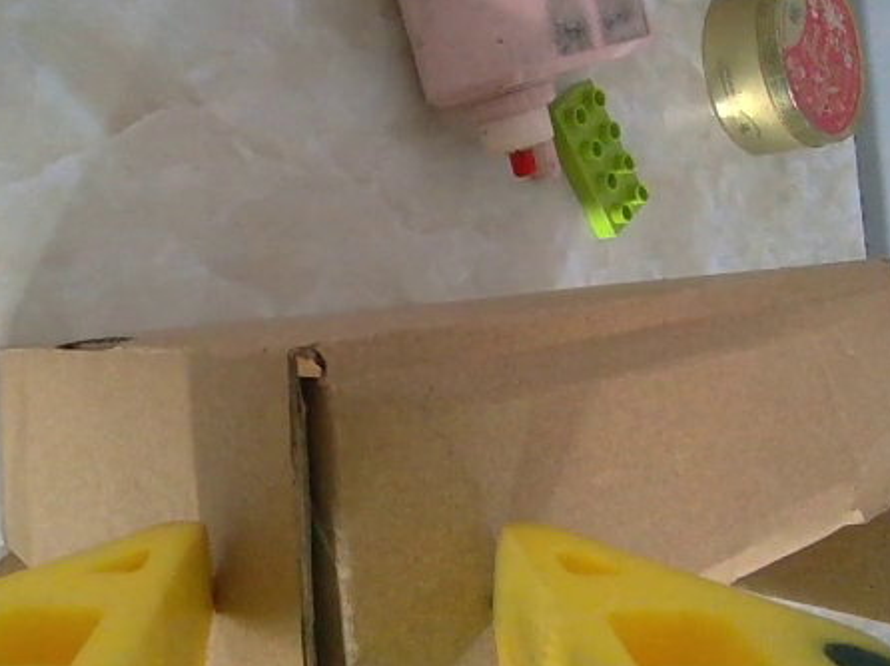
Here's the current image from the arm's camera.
Would rotating the camera to the right push the small green brick at pixel (x=595, y=164) further from the centre of view?
=> no
From the camera's view, which side of the gripper, left or right, is opposite the side the small green brick at pixel (x=595, y=164) is on?
=> left
